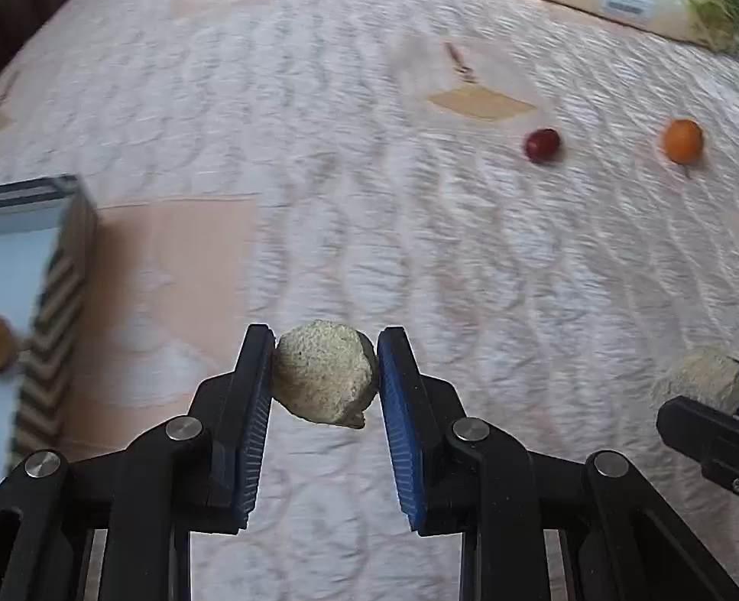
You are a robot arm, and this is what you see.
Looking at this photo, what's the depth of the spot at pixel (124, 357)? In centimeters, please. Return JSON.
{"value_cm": 18.5}

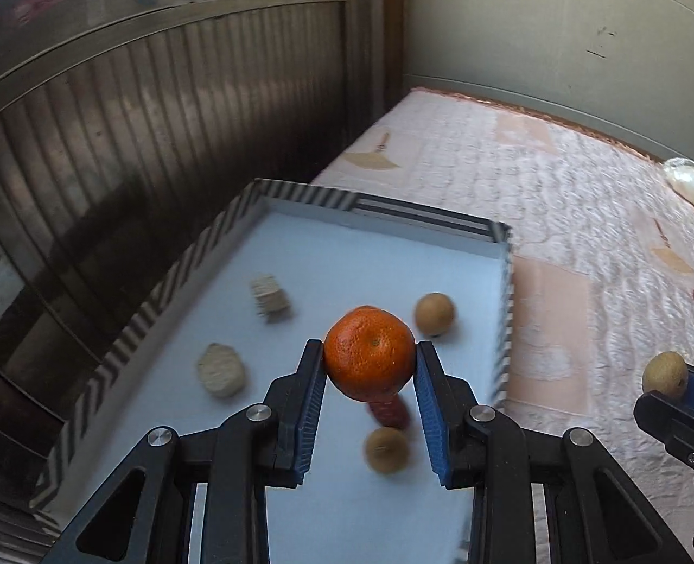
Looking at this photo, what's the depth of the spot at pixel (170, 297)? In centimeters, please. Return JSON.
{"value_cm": 21.7}

